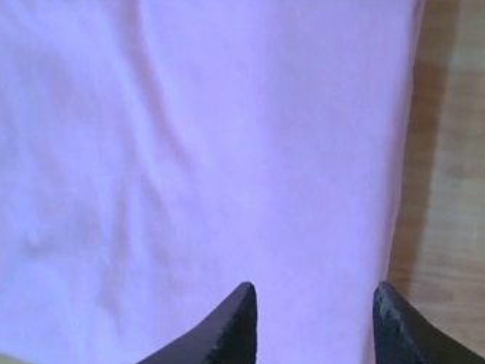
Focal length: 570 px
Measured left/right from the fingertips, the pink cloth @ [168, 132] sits 6cm to the left.
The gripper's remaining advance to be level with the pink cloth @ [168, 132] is 10cm.
